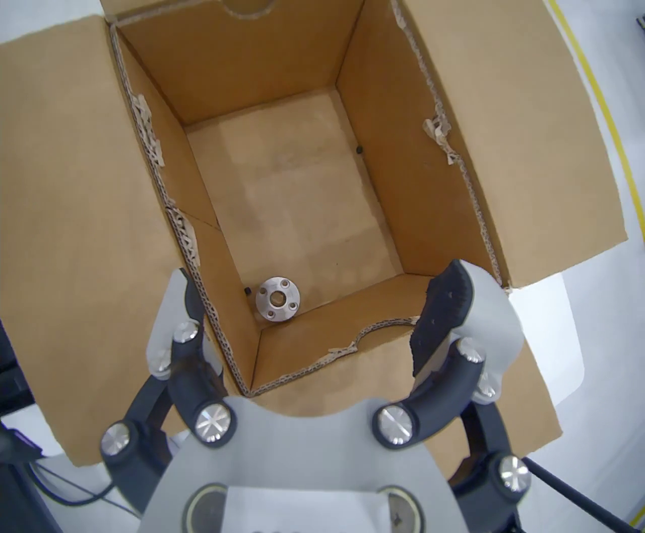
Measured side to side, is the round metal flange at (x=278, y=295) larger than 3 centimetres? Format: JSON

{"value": true}

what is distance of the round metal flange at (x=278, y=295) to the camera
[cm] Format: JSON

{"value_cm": 31.4}

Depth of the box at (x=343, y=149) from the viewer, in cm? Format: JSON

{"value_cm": 33.8}

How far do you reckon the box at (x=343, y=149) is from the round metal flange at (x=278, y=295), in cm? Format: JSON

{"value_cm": 22.3}

